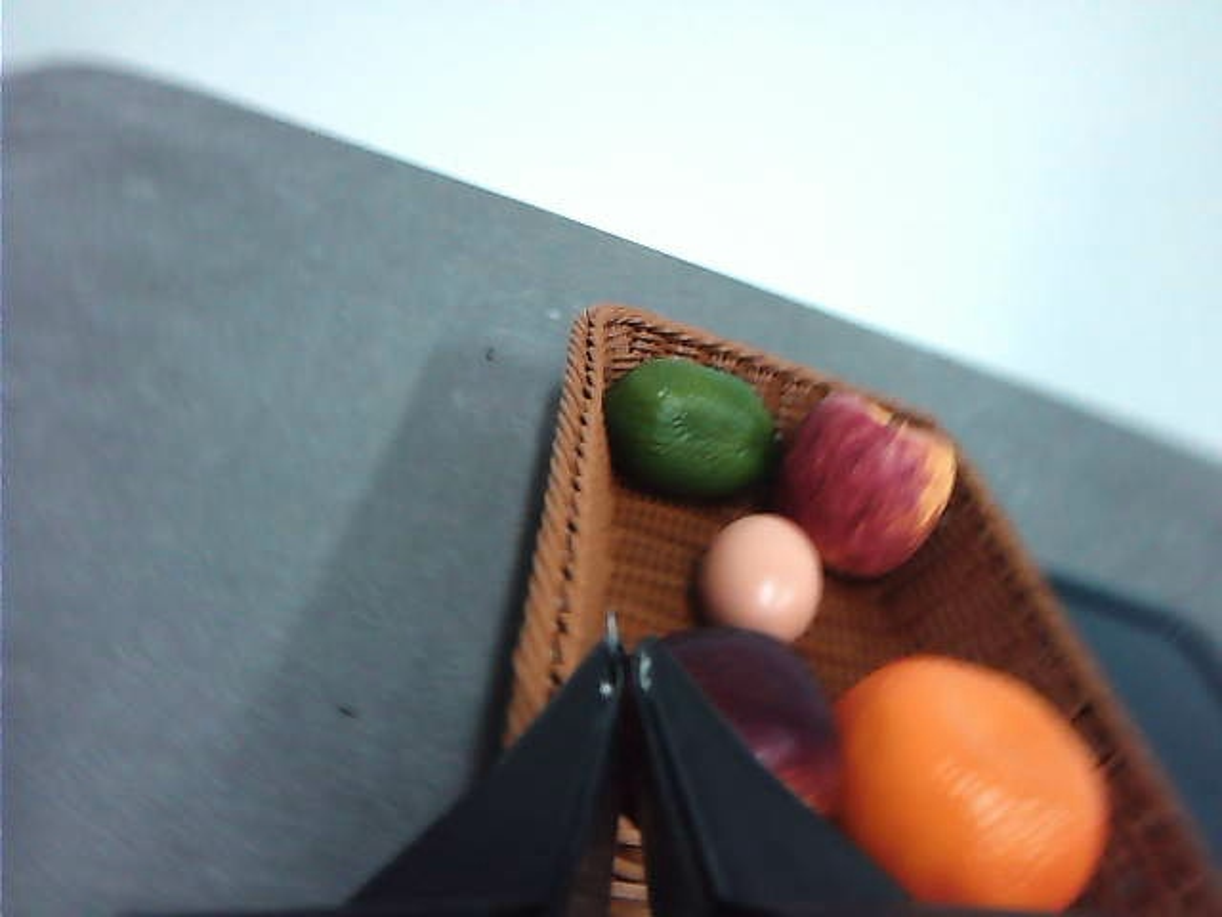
Q1. Which of the orange fruit at (x=974, y=797) or the egg at (x=760, y=572) would come nearer the other if slid rightward in the camera's view?
A1. The egg.

Q2. Which half of the picture (left or right) would you mask so that the apple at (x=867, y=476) disappears?
A2. Right.

Q3. If the camera moved only as far as the apple is away, would it still fall short of the orange fruit at (x=974, y=797)?
A3. No.

Q4. Suppose someone rolled the orange fruit at (x=974, y=797) directly at the egg at (x=760, y=572). Would it head toward the left or right of the photo?
A4. Left.

Q5. If the gripper always grabs whichever remaining object is closest to the camera, would it grab the orange fruit at (x=974, y=797) earlier than the apple?
A5. Yes.

